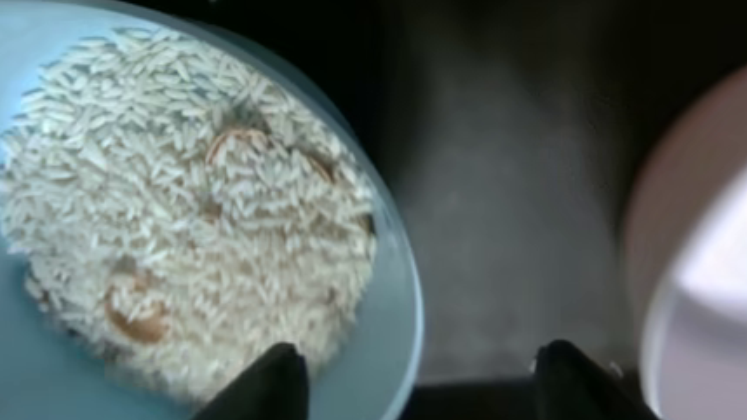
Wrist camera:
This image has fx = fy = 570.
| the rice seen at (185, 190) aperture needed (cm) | 9 |
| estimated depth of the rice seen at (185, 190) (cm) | 13 |
